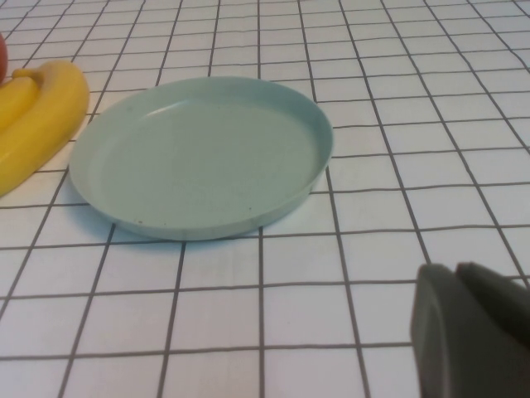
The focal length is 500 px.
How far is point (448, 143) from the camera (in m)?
0.405
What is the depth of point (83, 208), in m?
0.363
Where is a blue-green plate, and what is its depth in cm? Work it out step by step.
Pixel: (199, 152)
Edges: (69, 175), (333, 143)
Apparent size = √((333 − 69)² + (175 − 143)²) = 266 px
Actual size ≈ 19.5 cm
Depth = focal length × actual size / apparent size = 500 × 19.5 / 266 = 36.7 cm
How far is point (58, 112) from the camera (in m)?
0.405
